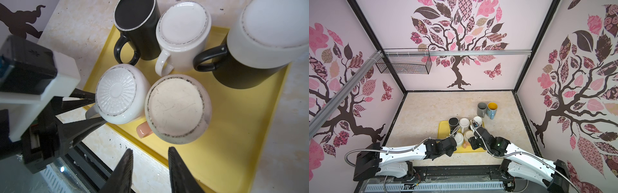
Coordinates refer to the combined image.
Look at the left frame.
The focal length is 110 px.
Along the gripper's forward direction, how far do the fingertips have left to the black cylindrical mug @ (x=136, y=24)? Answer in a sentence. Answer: To be level with the black cylindrical mug @ (x=136, y=24), the gripper must still advance 13.5 centimeters.
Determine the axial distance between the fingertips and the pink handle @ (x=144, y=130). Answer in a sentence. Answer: The pink handle @ (x=144, y=130) lies ahead of the gripper tips, along the gripper axis, by 6.7 centimeters.
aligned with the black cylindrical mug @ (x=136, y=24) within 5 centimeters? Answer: no
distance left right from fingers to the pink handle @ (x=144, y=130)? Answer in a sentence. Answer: The horizontal offset in the image from the tool tip to the pink handle @ (x=144, y=130) is 0.7 centimeters left.
